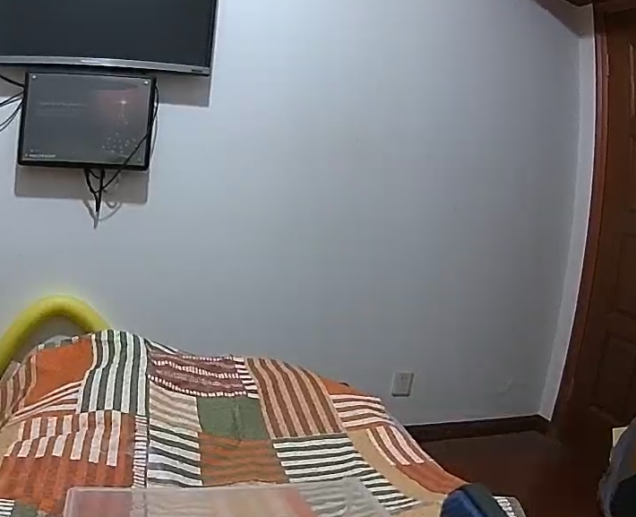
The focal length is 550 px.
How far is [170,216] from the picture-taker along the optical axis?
1.687m

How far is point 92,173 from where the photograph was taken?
5.160 ft

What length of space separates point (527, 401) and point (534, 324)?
0.383m

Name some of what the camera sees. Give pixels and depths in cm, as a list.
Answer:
- bed [212, 434]: 78.0 cm

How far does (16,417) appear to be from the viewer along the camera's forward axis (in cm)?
69.9

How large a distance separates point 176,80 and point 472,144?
3.765 feet

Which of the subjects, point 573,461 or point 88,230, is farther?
point 573,461

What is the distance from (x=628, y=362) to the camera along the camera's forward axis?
2007 mm

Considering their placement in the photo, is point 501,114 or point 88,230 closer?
point 88,230

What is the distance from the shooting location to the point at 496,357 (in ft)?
7.607

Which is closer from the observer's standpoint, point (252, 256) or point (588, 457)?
point (252, 256)

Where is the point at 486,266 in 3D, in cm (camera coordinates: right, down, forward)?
(70.0, 1.9, 220.7)

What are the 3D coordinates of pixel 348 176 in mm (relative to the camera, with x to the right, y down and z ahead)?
(112, -286, 1906)

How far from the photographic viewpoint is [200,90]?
5.480ft

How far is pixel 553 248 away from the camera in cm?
235.5

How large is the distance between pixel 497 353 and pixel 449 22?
1.380 metres

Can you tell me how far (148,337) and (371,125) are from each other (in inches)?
41.58

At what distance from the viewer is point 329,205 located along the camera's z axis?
1.891m
